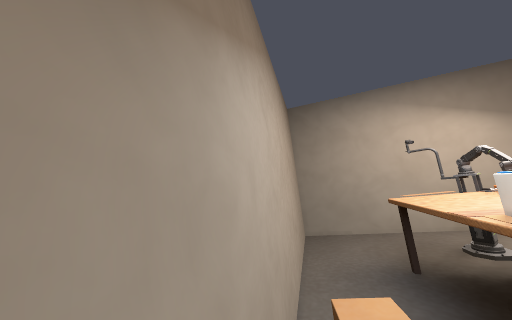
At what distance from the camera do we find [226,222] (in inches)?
21.81

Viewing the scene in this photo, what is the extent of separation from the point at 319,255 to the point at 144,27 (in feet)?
9.56

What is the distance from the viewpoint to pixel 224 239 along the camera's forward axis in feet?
1.73

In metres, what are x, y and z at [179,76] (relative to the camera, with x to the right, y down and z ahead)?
(-0.183, -0.200, 0.437)

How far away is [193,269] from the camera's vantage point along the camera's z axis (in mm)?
384

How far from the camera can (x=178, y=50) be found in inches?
17.67

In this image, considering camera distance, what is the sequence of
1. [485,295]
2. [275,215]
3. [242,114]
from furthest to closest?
[485,295]
[275,215]
[242,114]

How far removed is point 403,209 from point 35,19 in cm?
255.4

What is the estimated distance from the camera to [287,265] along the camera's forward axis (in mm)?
1375

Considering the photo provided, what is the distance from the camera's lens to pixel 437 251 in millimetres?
2261

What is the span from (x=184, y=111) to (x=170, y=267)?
327 millimetres

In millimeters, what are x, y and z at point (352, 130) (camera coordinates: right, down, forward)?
(1840, -562, 3482)

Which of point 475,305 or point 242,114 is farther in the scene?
point 475,305

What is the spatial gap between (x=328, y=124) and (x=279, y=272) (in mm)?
3151

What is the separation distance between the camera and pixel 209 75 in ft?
1.94

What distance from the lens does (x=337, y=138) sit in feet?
11.63

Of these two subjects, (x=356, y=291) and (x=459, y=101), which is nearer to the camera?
(x=356, y=291)

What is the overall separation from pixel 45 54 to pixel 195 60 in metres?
0.36

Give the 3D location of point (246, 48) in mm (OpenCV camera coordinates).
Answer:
(-60, -698, 1144)

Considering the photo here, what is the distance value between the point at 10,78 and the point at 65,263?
0.19 metres

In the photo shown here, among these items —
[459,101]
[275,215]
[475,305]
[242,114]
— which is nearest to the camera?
[242,114]

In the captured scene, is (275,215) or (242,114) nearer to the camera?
(242,114)

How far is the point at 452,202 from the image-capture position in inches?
56.90
